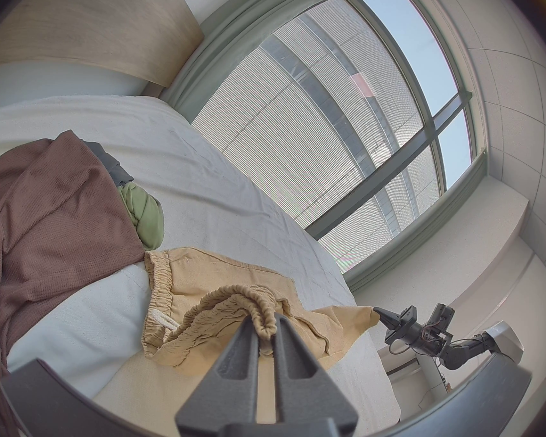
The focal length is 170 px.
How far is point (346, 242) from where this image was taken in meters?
1.615

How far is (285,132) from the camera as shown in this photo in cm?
112.6

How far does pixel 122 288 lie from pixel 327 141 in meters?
1.387

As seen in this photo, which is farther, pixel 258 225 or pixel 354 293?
pixel 354 293

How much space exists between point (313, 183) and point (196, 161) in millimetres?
1003

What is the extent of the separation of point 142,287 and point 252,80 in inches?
49.08

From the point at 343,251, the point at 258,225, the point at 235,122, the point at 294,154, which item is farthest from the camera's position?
the point at 343,251

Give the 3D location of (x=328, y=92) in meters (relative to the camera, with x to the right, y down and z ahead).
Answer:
(0.408, -0.913, 1.017)

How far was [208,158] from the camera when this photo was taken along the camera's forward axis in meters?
0.744

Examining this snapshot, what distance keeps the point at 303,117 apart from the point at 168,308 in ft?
4.239

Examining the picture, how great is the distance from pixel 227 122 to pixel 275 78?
441 mm

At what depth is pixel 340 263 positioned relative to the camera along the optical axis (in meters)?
1.726

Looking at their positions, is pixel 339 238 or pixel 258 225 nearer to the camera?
pixel 258 225

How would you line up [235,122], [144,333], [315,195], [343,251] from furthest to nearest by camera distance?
[343,251] → [315,195] → [235,122] → [144,333]

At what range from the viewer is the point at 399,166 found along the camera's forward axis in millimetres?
1245

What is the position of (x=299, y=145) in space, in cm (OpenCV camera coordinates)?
(20.4, -54.4, 118.9)

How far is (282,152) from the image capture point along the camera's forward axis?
3.925 ft

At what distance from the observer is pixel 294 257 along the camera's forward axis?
0.754m

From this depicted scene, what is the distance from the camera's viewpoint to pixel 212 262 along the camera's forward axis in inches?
11.72

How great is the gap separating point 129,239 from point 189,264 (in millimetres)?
96

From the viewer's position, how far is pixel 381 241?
1661 mm

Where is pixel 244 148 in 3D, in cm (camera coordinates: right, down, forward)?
(-19.7, -50.7, 113.8)

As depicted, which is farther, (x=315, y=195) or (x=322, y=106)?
(x=315, y=195)
